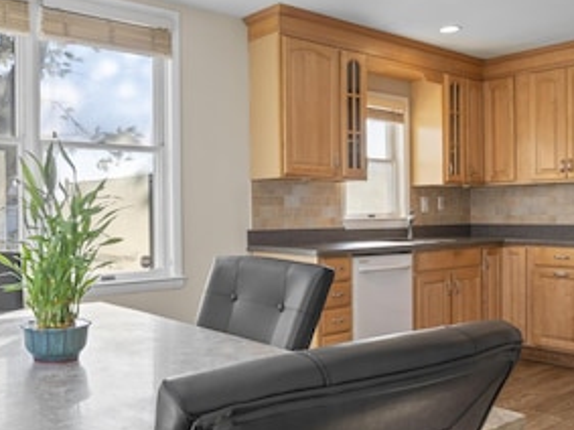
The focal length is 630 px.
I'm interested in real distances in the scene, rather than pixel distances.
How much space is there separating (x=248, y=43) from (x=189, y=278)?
5.17ft

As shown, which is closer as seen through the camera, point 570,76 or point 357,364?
point 357,364

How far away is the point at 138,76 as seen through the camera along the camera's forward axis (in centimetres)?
362

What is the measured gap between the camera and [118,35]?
3434 millimetres

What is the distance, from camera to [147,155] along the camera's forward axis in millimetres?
3656

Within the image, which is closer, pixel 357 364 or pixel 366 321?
pixel 357 364

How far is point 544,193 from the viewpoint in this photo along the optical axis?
5339 millimetres

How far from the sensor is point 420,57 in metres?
4.86

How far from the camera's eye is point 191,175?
3.77m

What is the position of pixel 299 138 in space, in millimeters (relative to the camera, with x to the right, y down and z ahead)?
(61, -481, 3979)

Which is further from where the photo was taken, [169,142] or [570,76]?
[570,76]

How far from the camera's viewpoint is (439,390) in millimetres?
613

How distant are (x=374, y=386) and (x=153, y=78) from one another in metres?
3.39

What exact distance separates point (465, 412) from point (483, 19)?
3998 mm

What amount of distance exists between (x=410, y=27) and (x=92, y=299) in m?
2.80

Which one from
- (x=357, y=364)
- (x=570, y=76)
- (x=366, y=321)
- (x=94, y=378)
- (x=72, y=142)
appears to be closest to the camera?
(x=357, y=364)

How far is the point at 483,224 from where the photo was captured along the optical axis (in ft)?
18.9

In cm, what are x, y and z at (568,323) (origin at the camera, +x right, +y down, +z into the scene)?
(195, 76, 460)

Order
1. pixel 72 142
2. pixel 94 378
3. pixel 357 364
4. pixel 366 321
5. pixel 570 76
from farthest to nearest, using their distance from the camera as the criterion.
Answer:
1. pixel 570 76
2. pixel 366 321
3. pixel 72 142
4. pixel 94 378
5. pixel 357 364

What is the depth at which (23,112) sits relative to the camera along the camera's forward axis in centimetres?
309

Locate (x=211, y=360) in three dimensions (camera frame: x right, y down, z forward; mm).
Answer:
(-176, 331, 1423)

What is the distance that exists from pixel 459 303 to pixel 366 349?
172 inches

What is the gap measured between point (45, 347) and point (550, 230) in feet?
15.6
